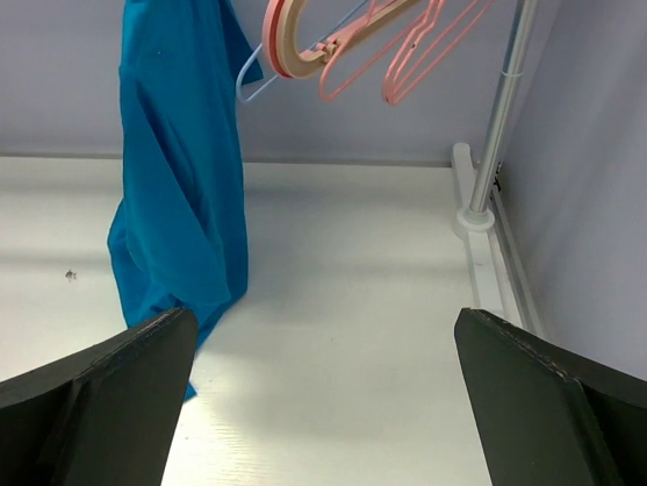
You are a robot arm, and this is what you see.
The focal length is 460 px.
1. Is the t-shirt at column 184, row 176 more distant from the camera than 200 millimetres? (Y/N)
Y
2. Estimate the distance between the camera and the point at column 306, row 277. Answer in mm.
around 636 millimetres
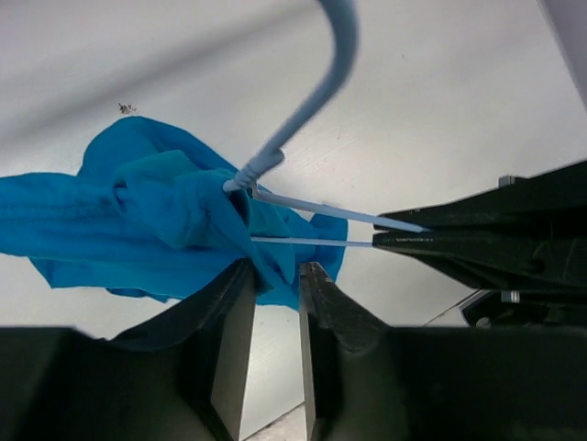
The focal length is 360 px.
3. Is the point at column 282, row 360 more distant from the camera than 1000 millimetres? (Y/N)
N
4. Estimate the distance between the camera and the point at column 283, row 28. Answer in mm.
around 472 millimetres
